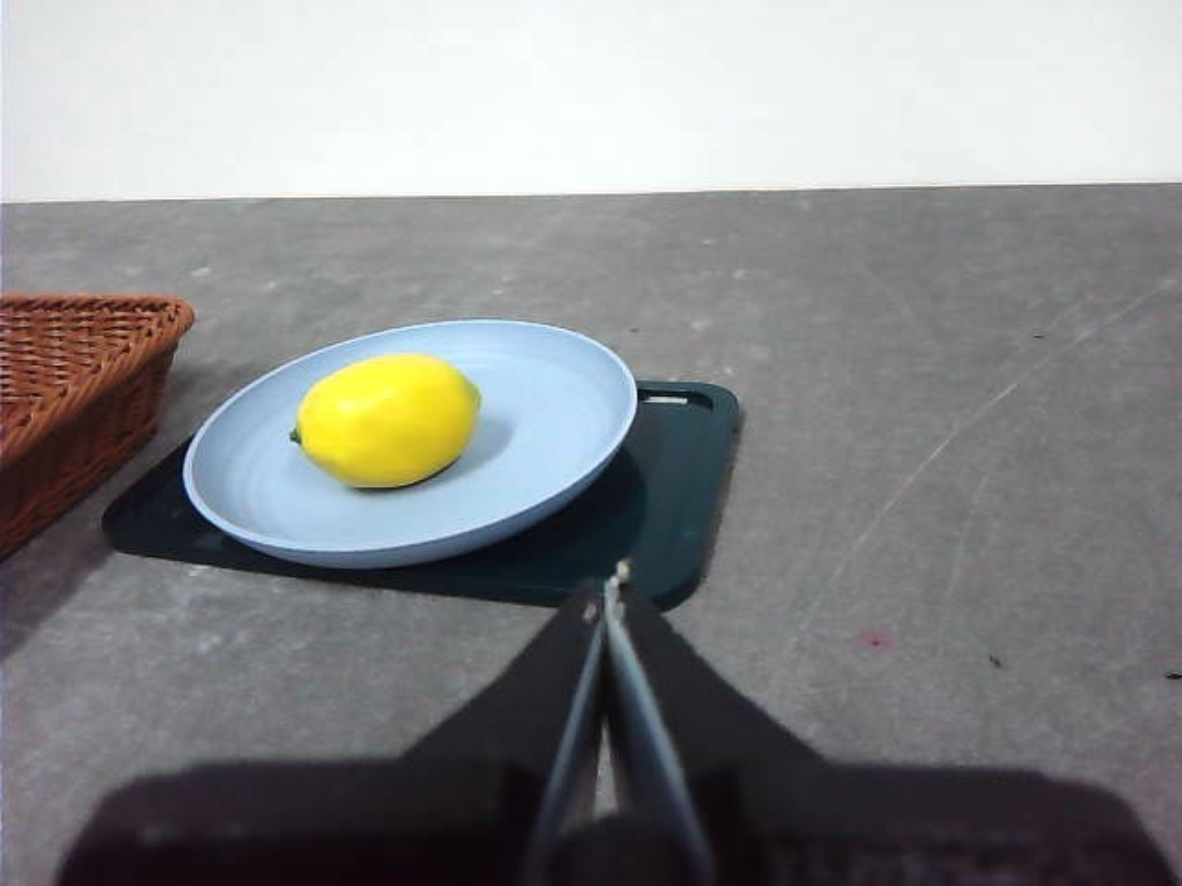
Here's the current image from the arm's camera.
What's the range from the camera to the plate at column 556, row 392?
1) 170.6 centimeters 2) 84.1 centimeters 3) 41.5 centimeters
3) 41.5 centimeters
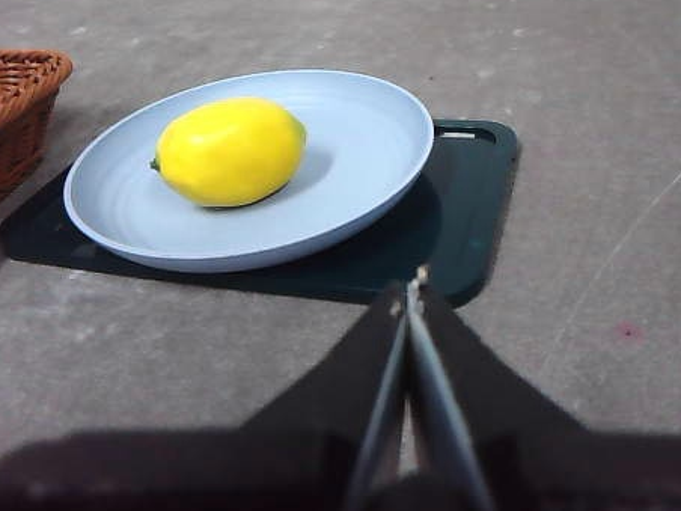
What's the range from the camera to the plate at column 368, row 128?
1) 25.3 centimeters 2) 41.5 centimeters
2) 41.5 centimeters
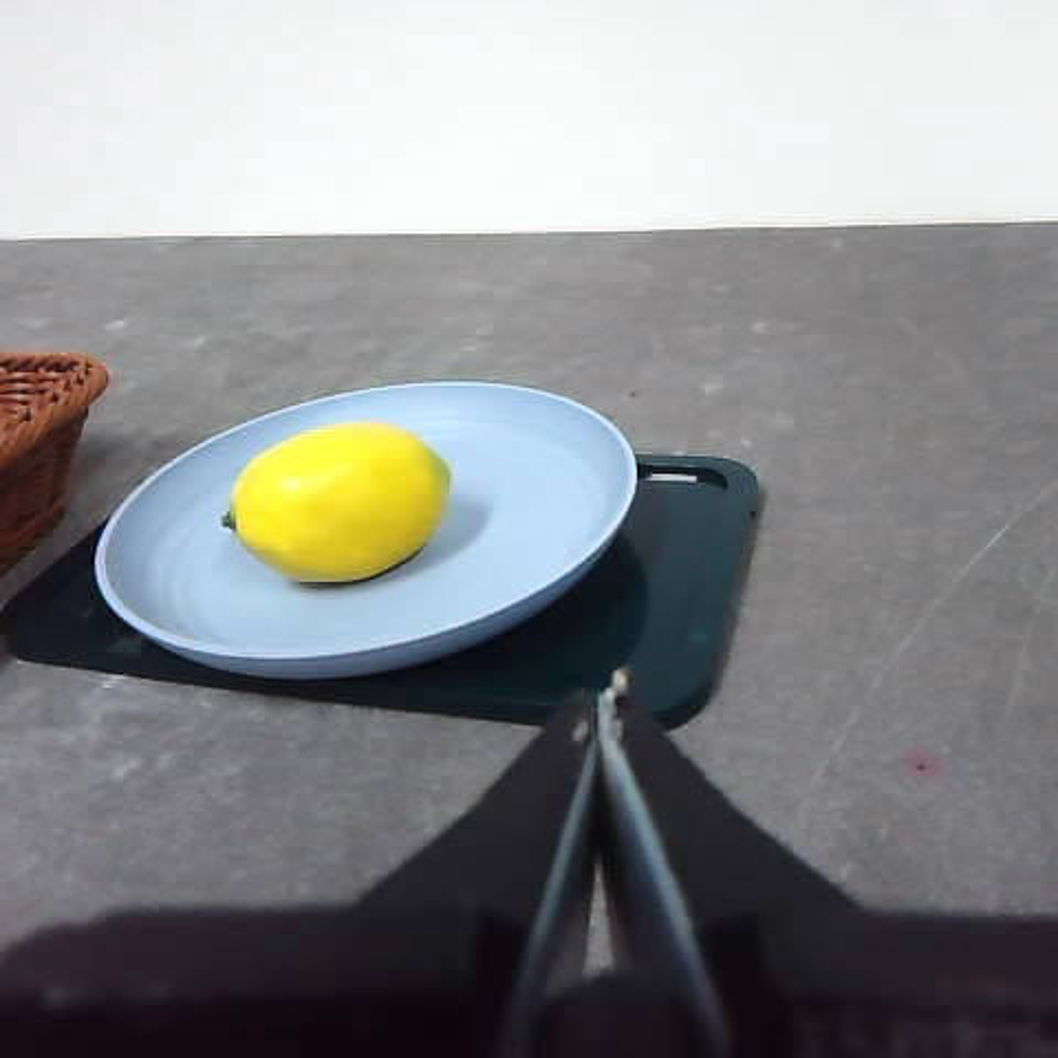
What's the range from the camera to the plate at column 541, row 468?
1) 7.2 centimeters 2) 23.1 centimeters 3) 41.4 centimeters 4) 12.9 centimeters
3) 41.4 centimeters
